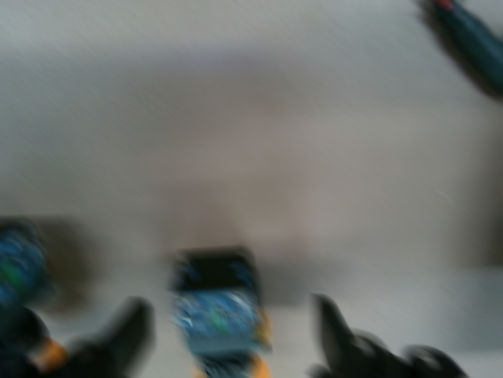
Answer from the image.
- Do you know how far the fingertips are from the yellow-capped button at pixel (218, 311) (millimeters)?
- 36 millimetres
